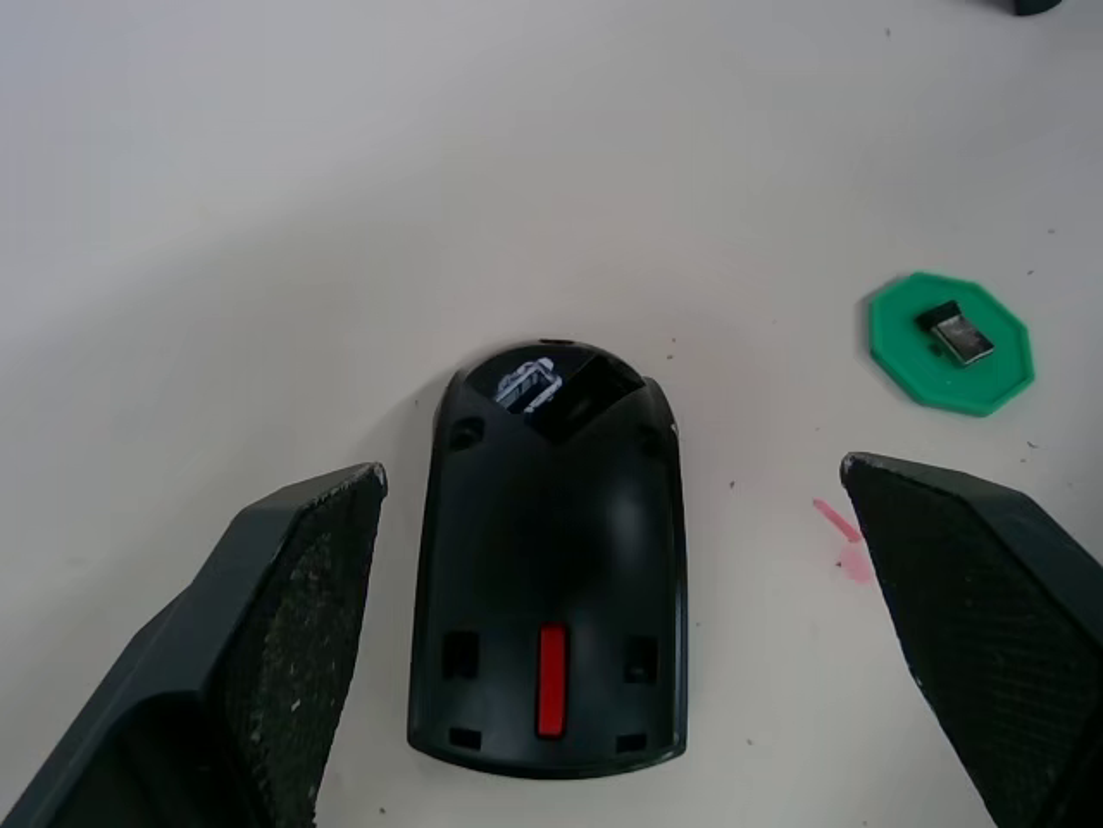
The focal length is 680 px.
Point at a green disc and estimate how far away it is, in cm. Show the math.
Location: (917, 361)
Edges: (892, 284), (1007, 400)
Size in the image = √((1007 − 892)² + (400 − 284)²) = 163 px
Actual size ≈ 4.6 cm
Depth = focal length × actual size / size in the image = 680 × 4.6 / 163 = 19.2 cm
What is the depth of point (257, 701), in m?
0.061
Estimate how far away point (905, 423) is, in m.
0.186
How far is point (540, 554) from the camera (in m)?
0.144
